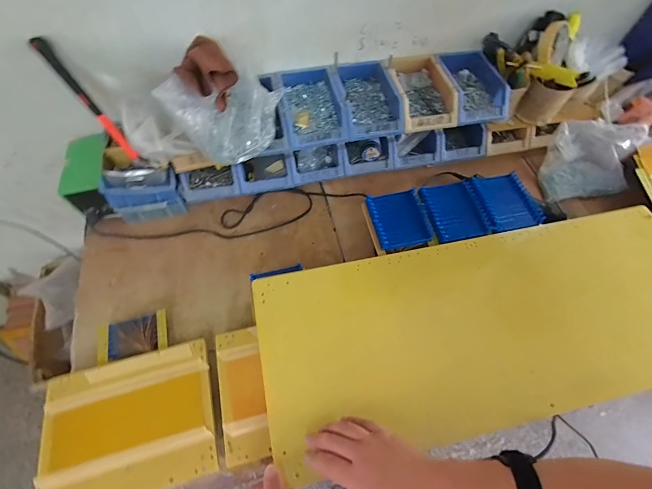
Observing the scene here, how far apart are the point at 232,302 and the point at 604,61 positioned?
1040mm

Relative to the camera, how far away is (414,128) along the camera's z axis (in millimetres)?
710

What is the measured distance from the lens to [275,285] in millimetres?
566

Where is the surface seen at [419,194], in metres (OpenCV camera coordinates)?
(0.195, -0.105, 0.678)

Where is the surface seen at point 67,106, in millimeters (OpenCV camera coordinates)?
(-625, -334, 788)

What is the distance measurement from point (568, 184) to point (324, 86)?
0.647m

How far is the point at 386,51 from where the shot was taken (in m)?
0.725

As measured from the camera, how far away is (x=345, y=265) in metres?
0.590

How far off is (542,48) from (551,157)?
0.250 meters

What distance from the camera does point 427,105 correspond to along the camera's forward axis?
0.739 meters

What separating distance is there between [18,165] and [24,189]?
2.32 inches

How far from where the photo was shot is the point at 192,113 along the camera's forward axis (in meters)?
0.556

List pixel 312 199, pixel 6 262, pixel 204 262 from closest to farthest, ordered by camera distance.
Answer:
pixel 204 262 → pixel 312 199 → pixel 6 262

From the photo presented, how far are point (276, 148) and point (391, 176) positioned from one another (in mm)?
304

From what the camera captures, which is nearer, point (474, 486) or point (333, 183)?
point (474, 486)

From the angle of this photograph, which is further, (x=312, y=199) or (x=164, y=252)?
(x=312, y=199)

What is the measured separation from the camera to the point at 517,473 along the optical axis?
323mm

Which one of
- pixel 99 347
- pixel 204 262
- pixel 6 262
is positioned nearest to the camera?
pixel 99 347

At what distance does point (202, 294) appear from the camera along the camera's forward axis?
0.652 meters

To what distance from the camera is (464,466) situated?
0.334 meters

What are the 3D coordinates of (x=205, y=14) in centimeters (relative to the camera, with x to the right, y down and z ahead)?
(-21.8, -41.6, 59.0)

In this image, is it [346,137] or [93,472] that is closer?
[93,472]

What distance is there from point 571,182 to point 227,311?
0.869 m
